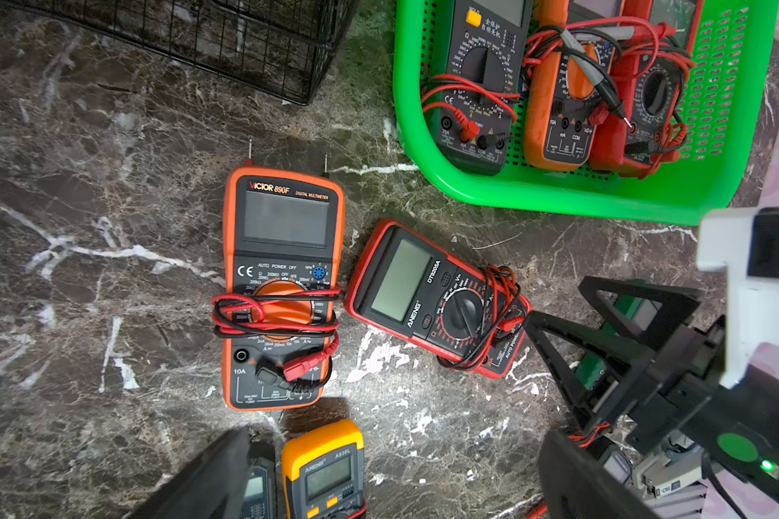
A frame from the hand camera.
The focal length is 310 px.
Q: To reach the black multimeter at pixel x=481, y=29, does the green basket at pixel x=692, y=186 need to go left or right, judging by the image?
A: left
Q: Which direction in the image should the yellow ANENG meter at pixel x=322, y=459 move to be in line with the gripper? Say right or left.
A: right
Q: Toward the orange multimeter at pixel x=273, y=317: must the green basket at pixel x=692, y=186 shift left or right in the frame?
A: left
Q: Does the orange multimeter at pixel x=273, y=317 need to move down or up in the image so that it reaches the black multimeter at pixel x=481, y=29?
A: up
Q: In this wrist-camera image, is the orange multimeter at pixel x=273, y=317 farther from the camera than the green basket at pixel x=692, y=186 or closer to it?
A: closer
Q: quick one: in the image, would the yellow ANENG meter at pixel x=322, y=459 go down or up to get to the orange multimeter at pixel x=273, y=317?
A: up
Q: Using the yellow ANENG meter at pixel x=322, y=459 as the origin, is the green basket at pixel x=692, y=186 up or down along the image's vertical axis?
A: up
